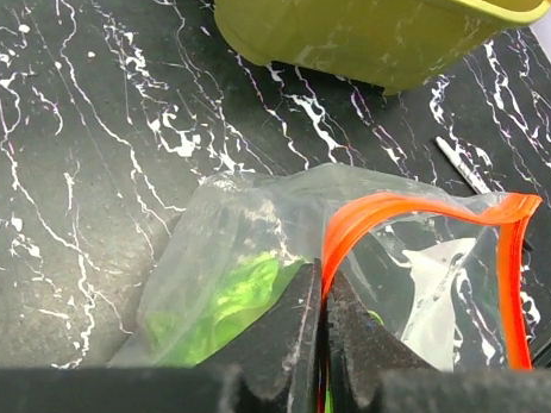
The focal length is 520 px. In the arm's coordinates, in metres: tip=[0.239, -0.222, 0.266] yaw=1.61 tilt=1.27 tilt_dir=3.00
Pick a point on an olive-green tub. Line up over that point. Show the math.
Olive-green tub: at (326, 11)
Where the gripper would land: (150, 346)
Gap right in the image: about 0.077 m
Gap up in the image: about 0.240 m
Image right, in the arm's axes = (cos(yaw), sin(yaw)) = (cos(1.61), sin(1.61)) = (-0.039, 0.999)
Image up, in the arm's axes = (-sin(yaw), cos(yaw)) = (-0.999, -0.039)
Move = gap right * image right + gap up * image up = 0.077 * (-0.039, 0.999) + 0.240 * (-0.999, -0.039) = (-0.243, 0.068) m
Goal = tip + move = (0.239, -0.222) + (-0.243, 0.068) = (-0.004, -0.154) m
Length of the move = sqrt((-0.243)^2 + 0.068^2) = 0.252 m
Lined up to begin with (within 0.02 m)? 0.252 >= 0.02, so no
